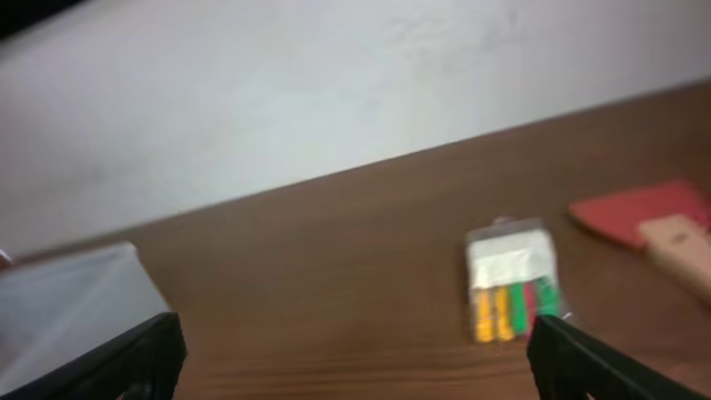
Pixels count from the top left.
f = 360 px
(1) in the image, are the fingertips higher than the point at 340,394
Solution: yes
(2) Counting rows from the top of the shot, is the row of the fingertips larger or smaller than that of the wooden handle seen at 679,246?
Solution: larger
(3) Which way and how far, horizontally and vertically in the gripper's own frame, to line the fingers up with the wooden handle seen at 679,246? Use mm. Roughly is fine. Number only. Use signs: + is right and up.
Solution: [245, -73]
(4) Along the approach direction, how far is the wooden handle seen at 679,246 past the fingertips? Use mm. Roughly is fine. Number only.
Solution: 159
